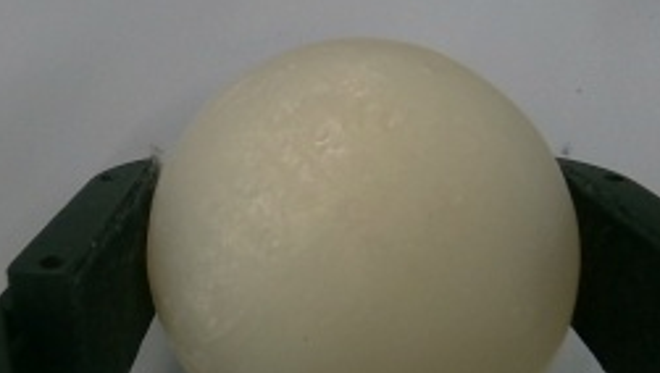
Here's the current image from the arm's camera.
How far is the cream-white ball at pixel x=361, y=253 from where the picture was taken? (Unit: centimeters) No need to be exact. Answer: 7cm.
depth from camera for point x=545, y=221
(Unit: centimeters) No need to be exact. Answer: 8cm.
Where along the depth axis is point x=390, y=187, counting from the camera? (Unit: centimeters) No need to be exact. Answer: 7cm.
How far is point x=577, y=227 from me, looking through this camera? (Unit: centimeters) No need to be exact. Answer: 9cm.
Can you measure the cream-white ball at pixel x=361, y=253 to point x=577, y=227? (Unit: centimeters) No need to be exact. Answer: 3cm.
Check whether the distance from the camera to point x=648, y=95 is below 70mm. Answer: No.
